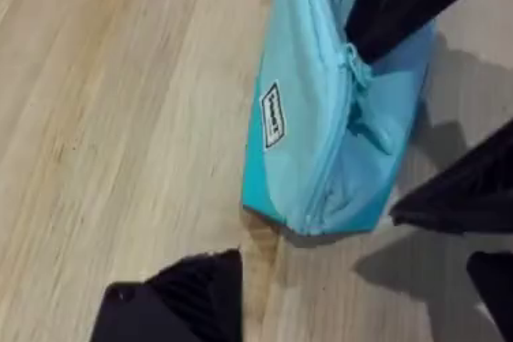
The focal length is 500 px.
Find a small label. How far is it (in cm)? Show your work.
Pixel: (270, 102)
Endpoints: (270, 88), (275, 143)
Size in the image = sqrt((275 - 270)**2 + (143 - 88)**2) = 55 px
Real size ~ 2.9 cm
Distance from the camera = focal length * real size / size in the image = 500 * 2.9 / 55 = 26.4 cm
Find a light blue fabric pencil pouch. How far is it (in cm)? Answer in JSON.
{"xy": [334, 109], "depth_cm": 21.4}
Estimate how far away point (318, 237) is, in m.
0.279
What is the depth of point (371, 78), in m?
0.222
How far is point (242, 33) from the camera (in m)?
0.337
